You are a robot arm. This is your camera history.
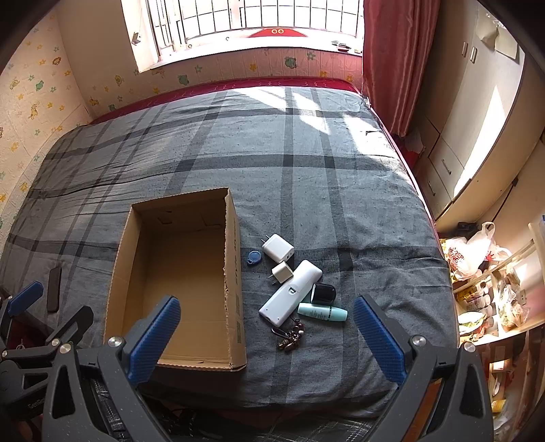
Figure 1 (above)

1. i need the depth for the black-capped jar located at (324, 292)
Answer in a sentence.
By my estimate, the black-capped jar located at (324, 292) is 33.8 centimetres from the camera.
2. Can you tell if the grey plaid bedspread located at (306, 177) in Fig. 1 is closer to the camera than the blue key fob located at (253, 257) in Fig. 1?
no
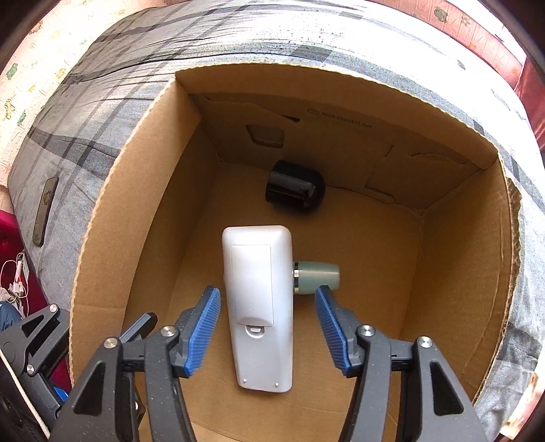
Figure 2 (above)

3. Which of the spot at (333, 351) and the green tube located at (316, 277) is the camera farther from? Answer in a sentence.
In this photo, of the spot at (333, 351) and the green tube located at (316, 277), the more distant one is the green tube located at (316, 277).
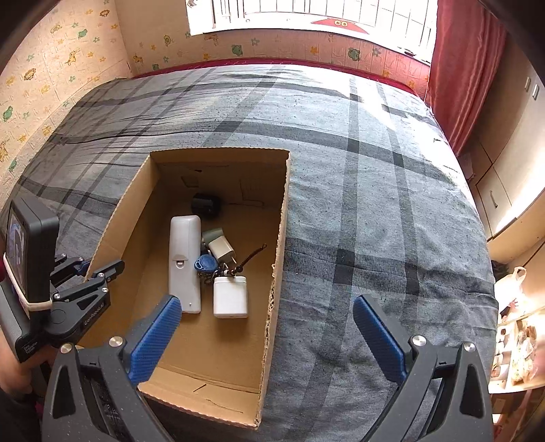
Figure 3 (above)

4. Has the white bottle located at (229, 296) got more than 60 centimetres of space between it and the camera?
no
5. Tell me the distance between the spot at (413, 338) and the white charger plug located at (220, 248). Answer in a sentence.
Going straight from the spot at (413, 338) to the white charger plug located at (220, 248) covers 24.9 centimetres.
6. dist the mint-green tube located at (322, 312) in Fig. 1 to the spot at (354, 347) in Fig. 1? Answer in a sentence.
The 3D distance between the mint-green tube located at (322, 312) in Fig. 1 and the spot at (354, 347) in Fig. 1 comes to 8.9 centimetres.
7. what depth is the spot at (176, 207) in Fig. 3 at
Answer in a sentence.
The spot at (176, 207) in Fig. 3 is at a depth of 34.6 centimetres.
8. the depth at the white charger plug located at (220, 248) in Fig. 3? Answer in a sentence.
The white charger plug located at (220, 248) in Fig. 3 lies at roughly 27.8 centimetres from the camera.
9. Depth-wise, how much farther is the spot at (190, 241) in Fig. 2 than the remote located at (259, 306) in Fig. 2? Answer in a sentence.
Depth-wise, the spot at (190, 241) in Fig. 2 exceeds the remote located at (259, 306) in Fig. 2 by 5.8 centimetres.
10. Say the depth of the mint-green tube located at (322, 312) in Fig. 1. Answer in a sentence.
Along the camera's viewing axis, the mint-green tube located at (322, 312) in Fig. 1 is 33.1 centimetres out.
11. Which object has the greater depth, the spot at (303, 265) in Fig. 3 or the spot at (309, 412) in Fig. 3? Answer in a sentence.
For the spot at (303, 265) in Fig. 3 versus the spot at (309, 412) in Fig. 3, the deeper object is the spot at (303, 265) in Fig. 3.
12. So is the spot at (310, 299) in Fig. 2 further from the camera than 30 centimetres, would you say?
no
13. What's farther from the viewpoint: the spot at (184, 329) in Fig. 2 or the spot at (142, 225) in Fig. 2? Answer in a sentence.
Of the spot at (184, 329) in Fig. 2 and the spot at (142, 225) in Fig. 2, the more remote from the camera is the spot at (142, 225) in Fig. 2.
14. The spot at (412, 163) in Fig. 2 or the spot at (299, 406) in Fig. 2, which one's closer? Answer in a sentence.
Of the spot at (412, 163) in Fig. 2 and the spot at (299, 406) in Fig. 2, the one nearer the lens is the spot at (412, 163) in Fig. 2.
